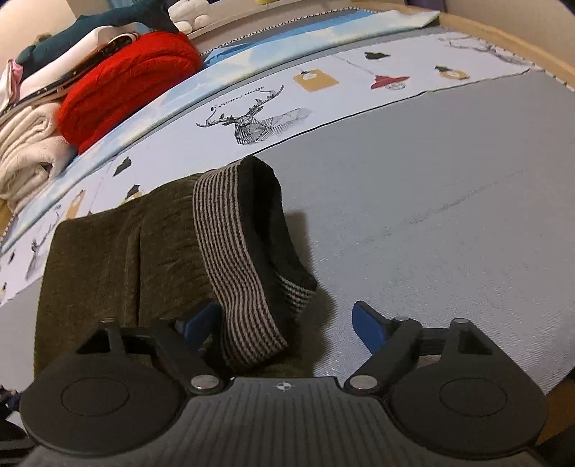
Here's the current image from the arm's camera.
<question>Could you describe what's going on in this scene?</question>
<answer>A dark, bunched-up garment with a ribbed band lies on a smooth grey surface, with two black gripper fingers at the bottom of the view. Behind it runs a white printed fabric with deer and other small pictures, and a red, rounded soft item sits at the upper left.</answer>
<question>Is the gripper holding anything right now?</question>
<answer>Nothing appears to be gripped.</answer>
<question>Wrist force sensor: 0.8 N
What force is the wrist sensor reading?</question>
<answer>The wrist force sensor reads 0.8 N.</answer>
<question>For this image, determine the depth of the white deer-print cover at pixel 323,93.</question>
<answer>38.5 centimeters</answer>
<question>depth of pixel 366,296</question>
<answer>18.0 centimeters</answer>
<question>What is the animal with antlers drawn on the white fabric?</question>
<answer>It looks like a deer, drawn in grey.</answer>
<question>Give the depth of the smooth grey cloth bed sheet at pixel 449,216 relative to the camera.</question>
<answer>19.3 centimeters</answer>
<question>So which is further, pixel 290,55 or the striped knit waistband at pixel 234,259?</question>
<answer>pixel 290,55</answer>
